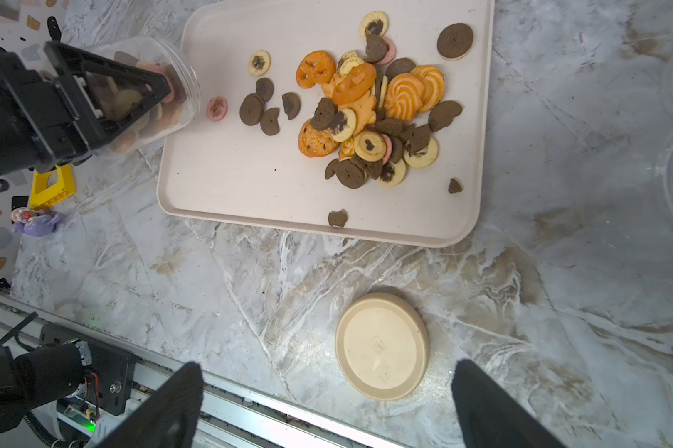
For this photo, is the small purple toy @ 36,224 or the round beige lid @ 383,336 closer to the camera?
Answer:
round beige lid
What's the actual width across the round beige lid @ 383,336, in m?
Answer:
0.081
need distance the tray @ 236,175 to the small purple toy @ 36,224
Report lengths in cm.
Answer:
37.2
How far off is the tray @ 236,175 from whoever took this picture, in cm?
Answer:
33.9
